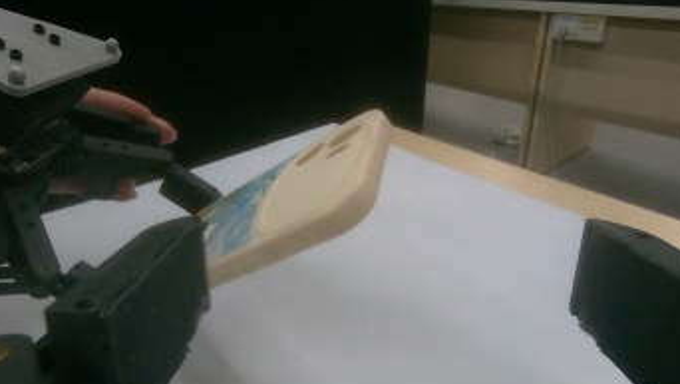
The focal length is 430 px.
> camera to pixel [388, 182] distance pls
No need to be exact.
20 in.
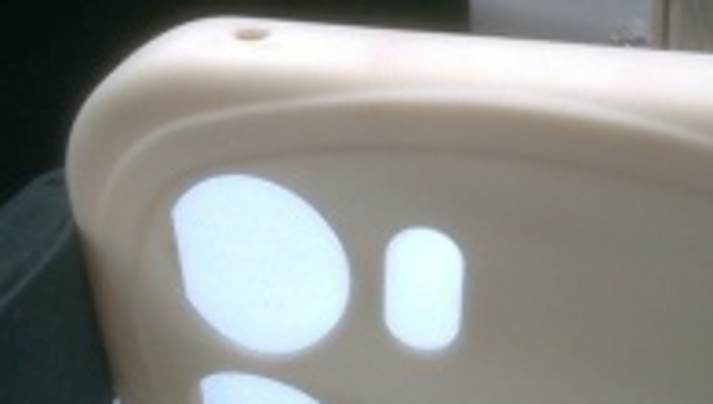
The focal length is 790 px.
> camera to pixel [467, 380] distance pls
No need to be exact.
3 in.
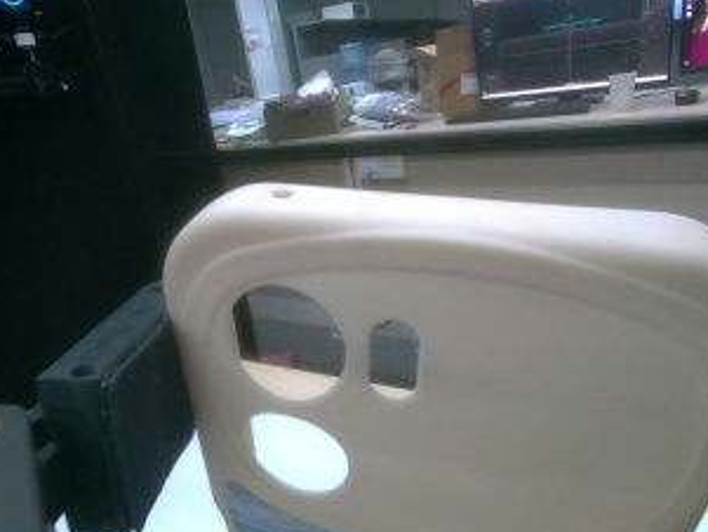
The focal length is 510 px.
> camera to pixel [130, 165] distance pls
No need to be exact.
57 in.
